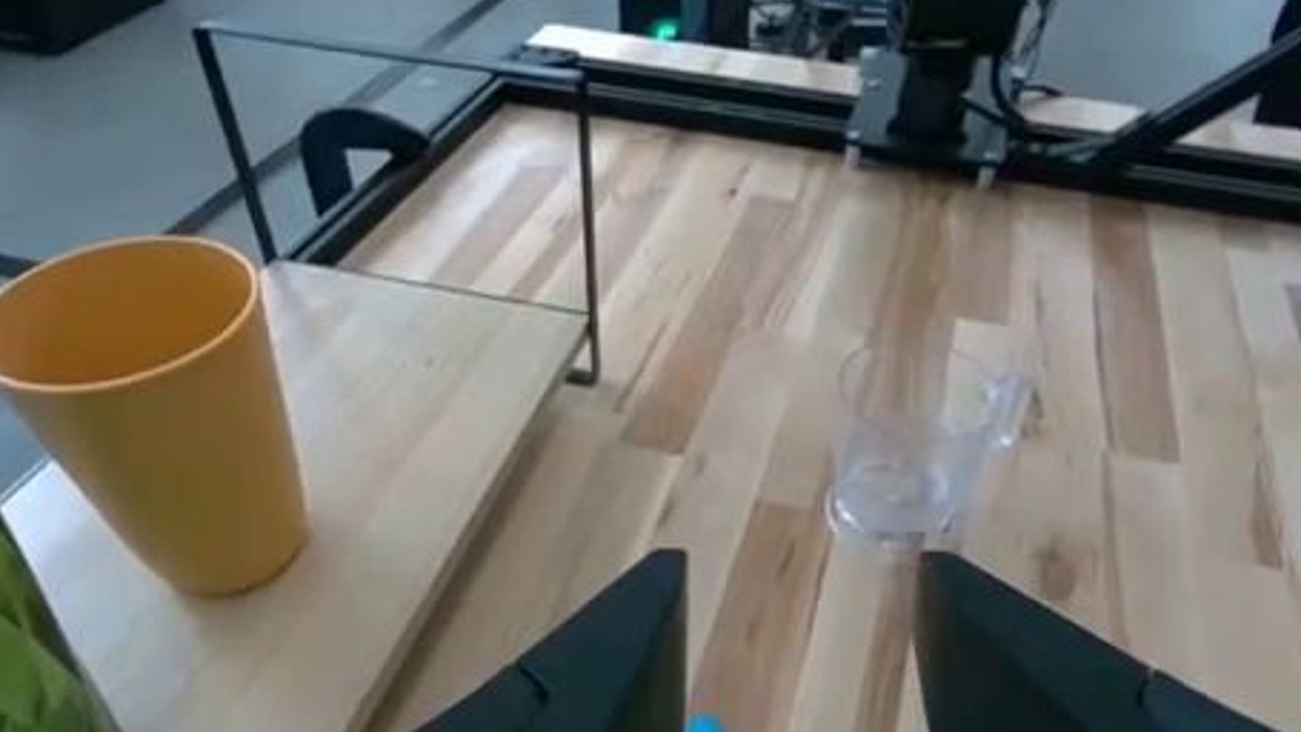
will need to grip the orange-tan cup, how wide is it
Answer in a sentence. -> The orange-tan cup has a width of 8.0 centimeters.
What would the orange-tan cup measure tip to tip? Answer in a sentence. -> Judging from the image, the orange-tan cup is about 13.2 centimeters long.
